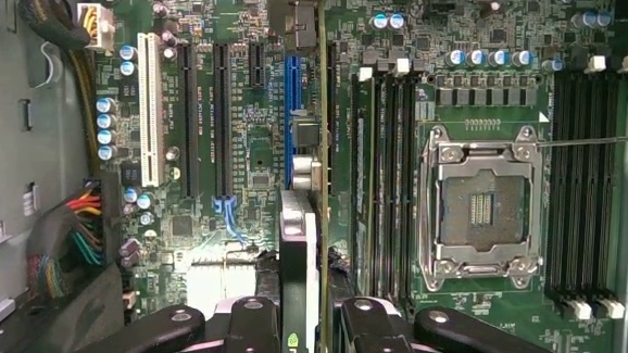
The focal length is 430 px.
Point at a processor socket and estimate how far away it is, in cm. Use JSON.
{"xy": [479, 189], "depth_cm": 25.9}
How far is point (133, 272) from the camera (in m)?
0.259
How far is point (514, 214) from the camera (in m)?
0.261
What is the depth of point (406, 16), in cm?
25.2
